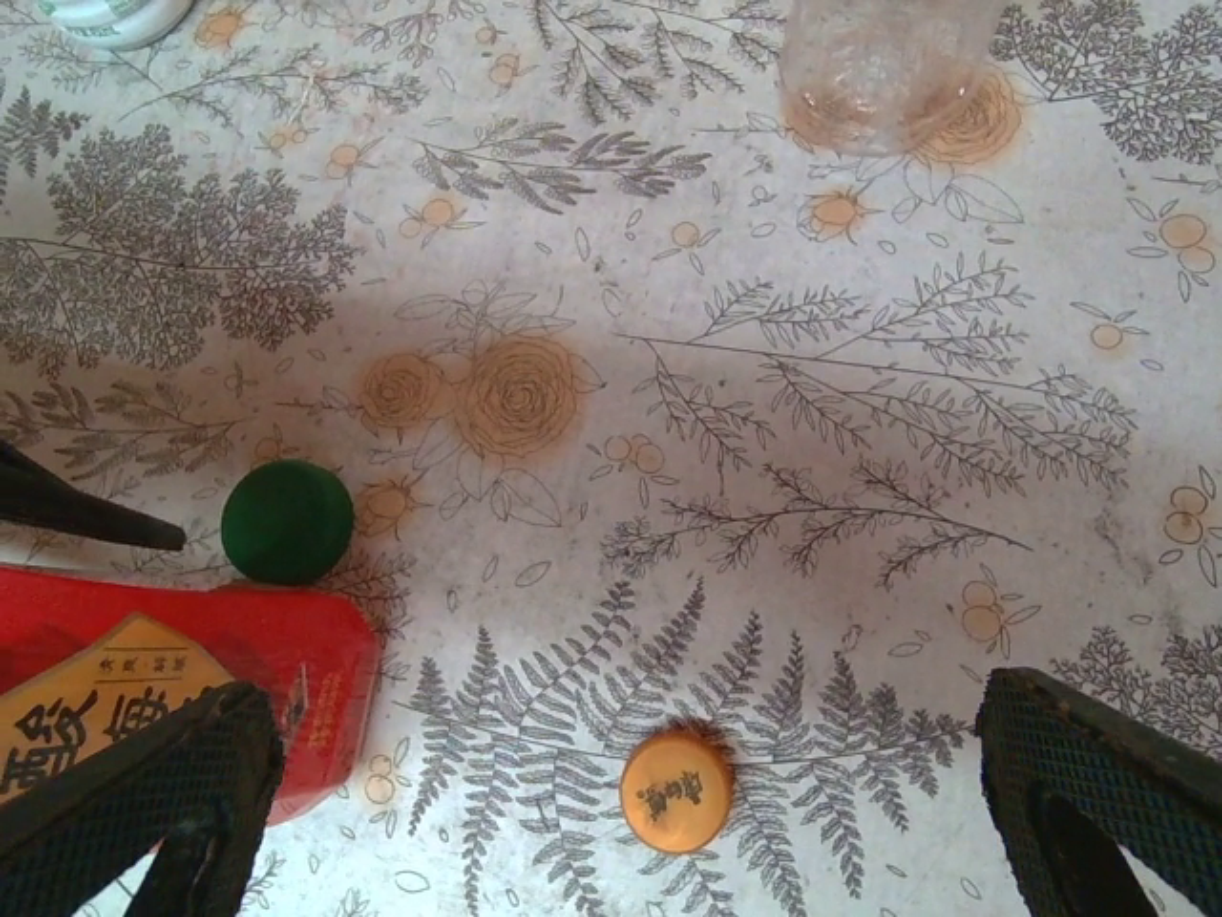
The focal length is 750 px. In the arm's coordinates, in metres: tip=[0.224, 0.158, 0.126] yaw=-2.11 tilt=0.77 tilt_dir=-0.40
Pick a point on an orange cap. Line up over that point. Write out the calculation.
Orange cap: pixel (676, 788)
Going straight down, the gripper lands at: (686, 701)
Offset right in the image ≈ -0.002 m
Offset up in the image ≈ -0.021 m
Image right, in the arm's axes = (cos(yaw), sin(yaw)) = (cos(-2.11), sin(-2.11)) = (-0.513, -0.858)
Image up, in the arm's axes = (-sin(yaw), cos(yaw)) = (0.858, -0.513)
Move = offset right * image right + offset up * image up = -0.002 * (-0.513, -0.858) + (-0.021) * (0.858, -0.513) = (-0.017, 0.012) m
New position = tip + move = (0.224, 0.158) + (-0.017, 0.012) = (0.207, 0.170) m
Length of the move = sqrt((-0.017)^2 + 0.012^2) = 0.021 m
Lined up to begin with (within 0.02 m)? 0.021 >= 0.02, so no
